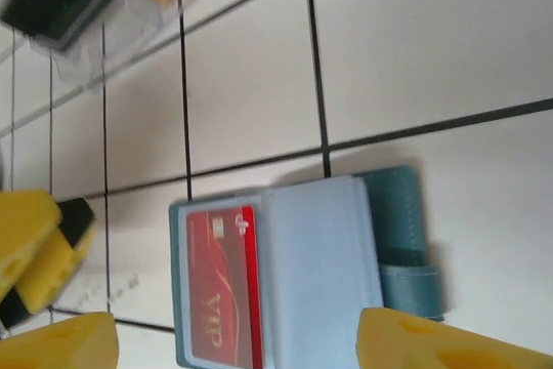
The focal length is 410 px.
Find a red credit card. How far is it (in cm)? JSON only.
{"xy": [222, 253], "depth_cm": 22.7}
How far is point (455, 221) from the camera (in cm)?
16.1
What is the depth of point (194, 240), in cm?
24.4
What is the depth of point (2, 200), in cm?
15.8
